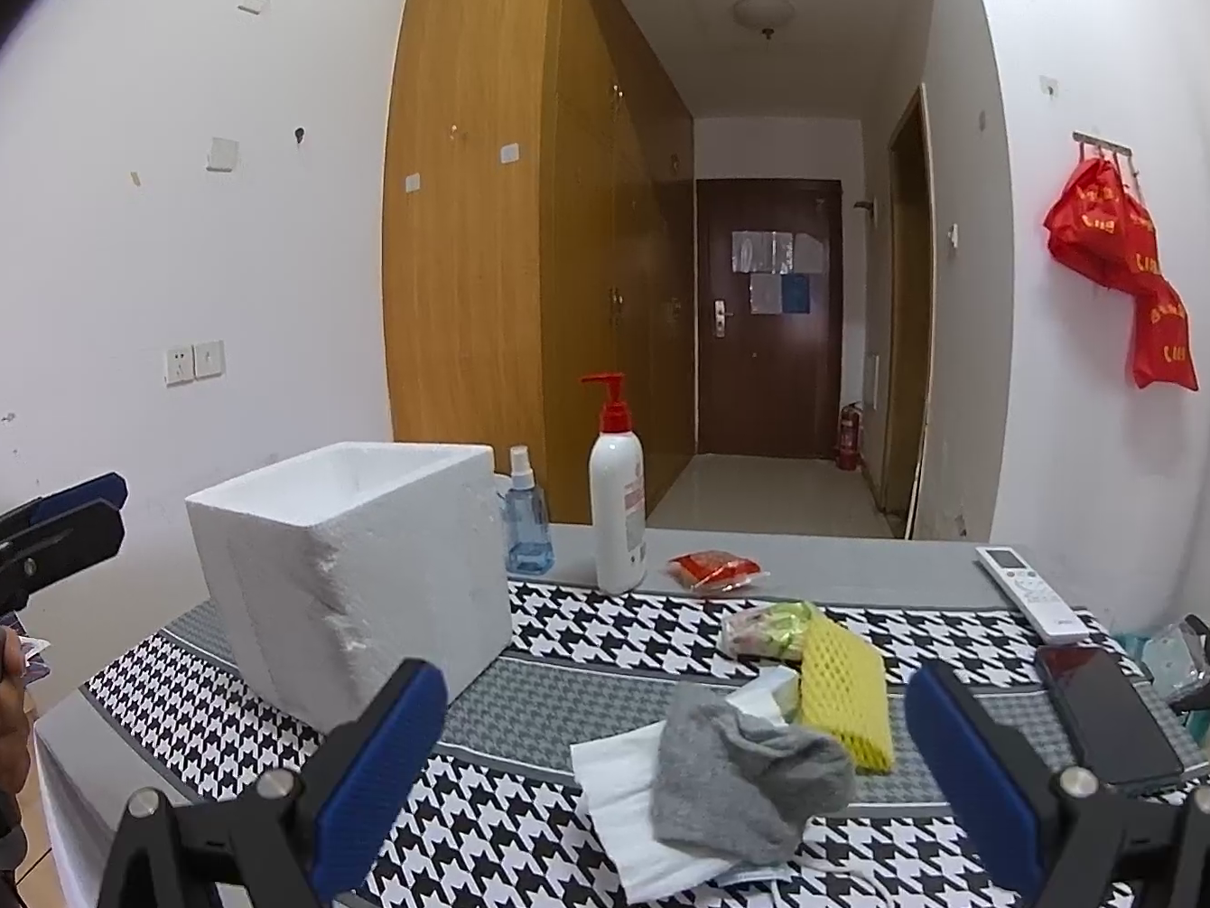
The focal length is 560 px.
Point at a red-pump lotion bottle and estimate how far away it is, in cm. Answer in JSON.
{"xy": [618, 514], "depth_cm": 48.7}
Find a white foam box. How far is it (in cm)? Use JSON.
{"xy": [358, 577], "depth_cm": 26.3}
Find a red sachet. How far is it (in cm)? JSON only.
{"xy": [715, 570], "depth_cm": 50.2}
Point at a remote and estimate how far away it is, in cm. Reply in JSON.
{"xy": [1036, 595], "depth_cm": 42.9}
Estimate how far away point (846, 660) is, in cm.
34.0
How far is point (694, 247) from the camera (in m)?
3.68
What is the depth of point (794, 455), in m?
4.02
